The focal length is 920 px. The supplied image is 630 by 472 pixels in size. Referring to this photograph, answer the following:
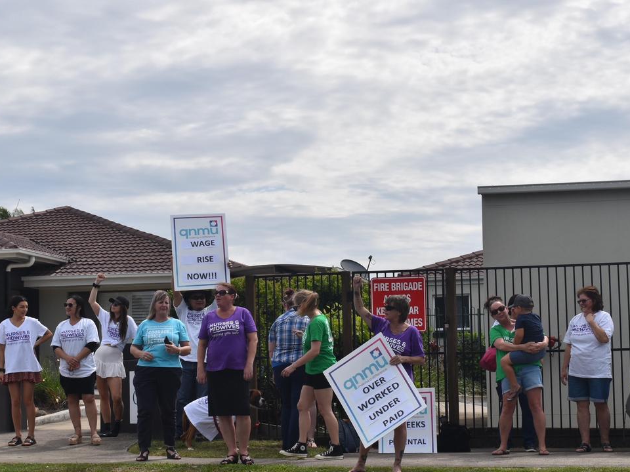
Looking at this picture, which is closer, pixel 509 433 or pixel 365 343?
pixel 365 343

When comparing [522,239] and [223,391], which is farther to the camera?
[522,239]

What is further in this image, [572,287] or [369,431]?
[572,287]

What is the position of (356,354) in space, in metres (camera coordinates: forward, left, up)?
(8.63, -0.38, -1.11)

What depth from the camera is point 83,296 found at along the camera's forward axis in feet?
76.8

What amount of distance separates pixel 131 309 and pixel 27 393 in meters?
13.0

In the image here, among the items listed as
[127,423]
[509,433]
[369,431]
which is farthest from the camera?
[127,423]

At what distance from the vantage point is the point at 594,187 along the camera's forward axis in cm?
1288

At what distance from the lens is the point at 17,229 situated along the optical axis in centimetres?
2710

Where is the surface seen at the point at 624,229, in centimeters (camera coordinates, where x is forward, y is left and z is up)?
(1289, -427, 9)

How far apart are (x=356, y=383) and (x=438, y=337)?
10.8 ft

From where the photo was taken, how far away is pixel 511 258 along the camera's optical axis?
13076 mm

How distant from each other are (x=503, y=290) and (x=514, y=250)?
2.86 feet

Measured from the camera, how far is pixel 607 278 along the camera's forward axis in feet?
41.6

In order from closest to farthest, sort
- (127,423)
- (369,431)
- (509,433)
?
1. (369,431)
2. (509,433)
3. (127,423)

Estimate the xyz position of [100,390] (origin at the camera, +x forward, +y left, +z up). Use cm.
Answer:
(1171, 275, -199)

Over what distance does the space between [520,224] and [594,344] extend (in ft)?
10.2

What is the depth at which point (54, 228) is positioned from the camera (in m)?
27.4

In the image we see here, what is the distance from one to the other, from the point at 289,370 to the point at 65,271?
1516 cm

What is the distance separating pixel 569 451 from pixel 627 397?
179cm

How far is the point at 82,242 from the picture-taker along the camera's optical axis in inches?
1024

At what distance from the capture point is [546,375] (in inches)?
489

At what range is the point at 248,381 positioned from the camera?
356 inches
